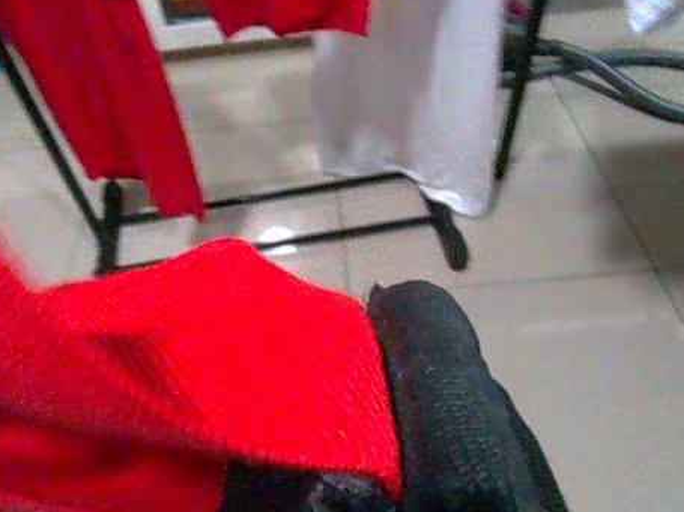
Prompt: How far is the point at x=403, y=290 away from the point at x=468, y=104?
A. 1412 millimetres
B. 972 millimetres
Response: B. 972 millimetres

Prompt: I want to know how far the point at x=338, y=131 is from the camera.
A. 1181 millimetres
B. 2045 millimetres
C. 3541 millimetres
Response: A. 1181 millimetres

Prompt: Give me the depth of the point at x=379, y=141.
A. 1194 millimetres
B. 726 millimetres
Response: A. 1194 millimetres

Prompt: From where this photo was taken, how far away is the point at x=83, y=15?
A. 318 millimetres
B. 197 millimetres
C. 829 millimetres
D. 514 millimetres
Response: C. 829 millimetres

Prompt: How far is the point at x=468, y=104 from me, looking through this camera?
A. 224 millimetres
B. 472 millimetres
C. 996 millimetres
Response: C. 996 millimetres

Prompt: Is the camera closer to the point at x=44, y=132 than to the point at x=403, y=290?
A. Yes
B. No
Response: B. No

